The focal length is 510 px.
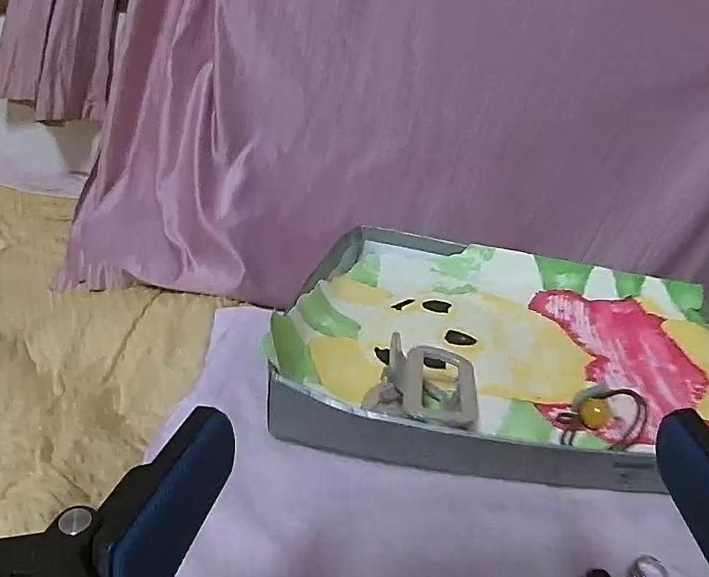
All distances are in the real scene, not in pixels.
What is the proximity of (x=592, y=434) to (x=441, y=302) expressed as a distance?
0.548ft

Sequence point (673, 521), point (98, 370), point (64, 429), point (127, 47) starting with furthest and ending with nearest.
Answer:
1. point (127, 47)
2. point (98, 370)
3. point (64, 429)
4. point (673, 521)

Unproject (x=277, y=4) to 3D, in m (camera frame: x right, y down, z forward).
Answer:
(-0.166, -0.530, 0.855)

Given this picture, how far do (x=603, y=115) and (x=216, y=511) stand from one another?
1.022 meters

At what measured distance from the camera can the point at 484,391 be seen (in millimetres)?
298

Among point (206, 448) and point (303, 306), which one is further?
point (303, 306)

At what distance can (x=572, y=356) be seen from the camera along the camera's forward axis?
35.3cm

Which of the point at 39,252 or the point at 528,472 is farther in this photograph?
the point at 39,252

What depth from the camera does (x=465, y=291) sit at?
0.420m

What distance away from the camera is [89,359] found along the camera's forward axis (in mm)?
659

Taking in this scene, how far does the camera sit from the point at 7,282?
88.4 centimetres

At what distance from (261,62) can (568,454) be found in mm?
881

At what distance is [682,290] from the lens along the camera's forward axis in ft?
1.364

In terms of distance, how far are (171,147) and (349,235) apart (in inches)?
23.53

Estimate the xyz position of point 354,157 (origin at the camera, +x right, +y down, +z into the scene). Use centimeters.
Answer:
(-0.3, -25.3, 96.8)

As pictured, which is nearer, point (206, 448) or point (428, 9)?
point (206, 448)

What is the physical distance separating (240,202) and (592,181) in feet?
2.329

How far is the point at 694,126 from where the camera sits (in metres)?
0.897

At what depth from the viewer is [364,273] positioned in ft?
1.376

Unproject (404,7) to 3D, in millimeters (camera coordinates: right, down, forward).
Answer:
(78, -538, 872)

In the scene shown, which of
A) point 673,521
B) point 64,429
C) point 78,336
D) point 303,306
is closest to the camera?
point 673,521

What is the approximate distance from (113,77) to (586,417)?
100.1 cm

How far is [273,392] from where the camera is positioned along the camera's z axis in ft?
0.766
